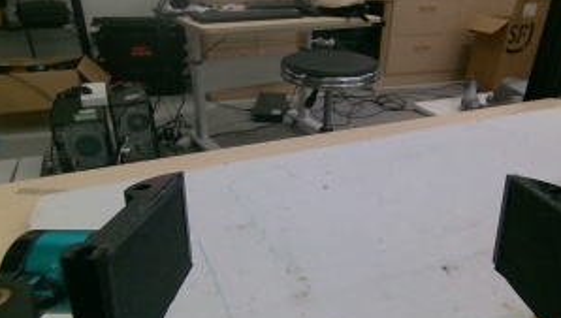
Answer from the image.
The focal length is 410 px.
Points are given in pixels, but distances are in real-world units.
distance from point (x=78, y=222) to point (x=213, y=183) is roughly 134 mm
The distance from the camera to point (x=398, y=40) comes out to 2974 mm.
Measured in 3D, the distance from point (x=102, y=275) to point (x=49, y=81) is 2595 mm.
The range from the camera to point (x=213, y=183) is 445 mm.
